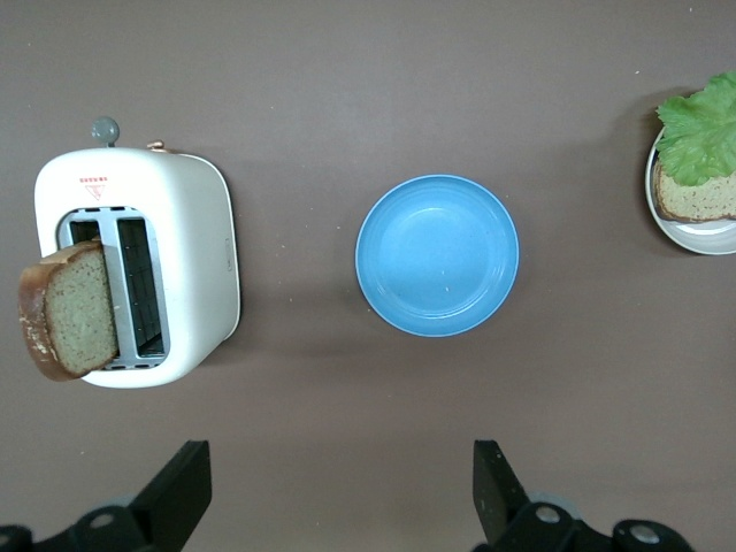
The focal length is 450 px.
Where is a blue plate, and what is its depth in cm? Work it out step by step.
Position in the image: (438, 242)
Edge pixels: (355, 255), (518, 255)
Apparent size = 518 - 355 = 163 px
True size ≈ 19.8 cm
Depth = focal length × true size / apparent size = 450 × 19.8 / 163 = 54.7 cm
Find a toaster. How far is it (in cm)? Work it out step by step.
Position in the image: (156, 207)
Edge pixels: (124, 148), (158, 385)
Apparent size = √((158 - 124)² + (385 - 148)²) = 239 px
True size ≈ 21.6 cm
Depth = focal length × true size / apparent size = 450 × 21.6 / 239 = 40.7 cm
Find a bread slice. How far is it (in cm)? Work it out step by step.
Position in the image: (64, 305)
Edge pixels: (56, 253), (77, 378)
Apparent size = √((77 - 56)² + (378 - 253)²) = 127 px
True size ≈ 10.3 cm
Depth = focal length × true size / apparent size = 450 × 10.3 / 127 = 36.5 cm
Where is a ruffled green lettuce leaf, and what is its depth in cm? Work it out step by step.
Position in the image: (696, 148)
Edge pixels: (696, 92), (696, 185)
Apparent size = 185 - 92 = 93 px
True size ≈ 10.5 cm
Depth = focal length × true size / apparent size = 450 × 10.5 / 93 = 50.8 cm
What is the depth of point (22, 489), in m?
0.62
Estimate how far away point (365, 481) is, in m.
0.62
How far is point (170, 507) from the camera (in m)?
0.12
